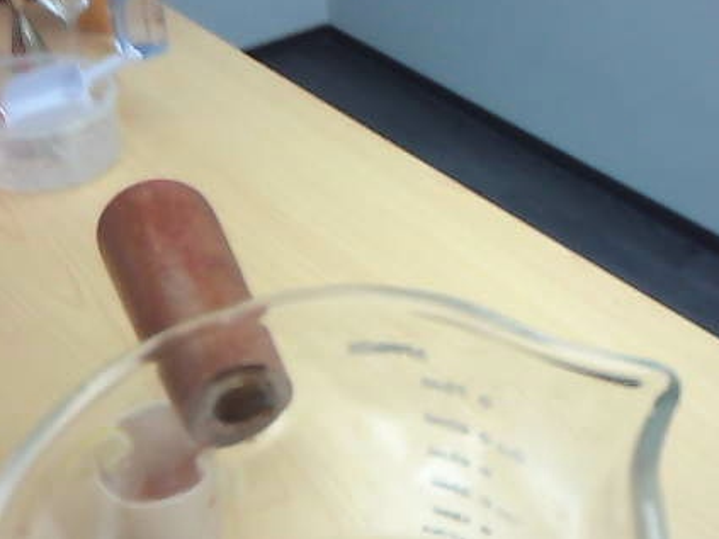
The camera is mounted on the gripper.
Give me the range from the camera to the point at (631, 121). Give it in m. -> 1.856m
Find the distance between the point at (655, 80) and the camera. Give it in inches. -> 68.9in
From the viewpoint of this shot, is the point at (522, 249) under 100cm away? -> yes
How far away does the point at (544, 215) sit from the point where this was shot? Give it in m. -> 1.999m
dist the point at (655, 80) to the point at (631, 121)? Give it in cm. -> 13.0cm
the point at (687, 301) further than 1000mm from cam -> yes
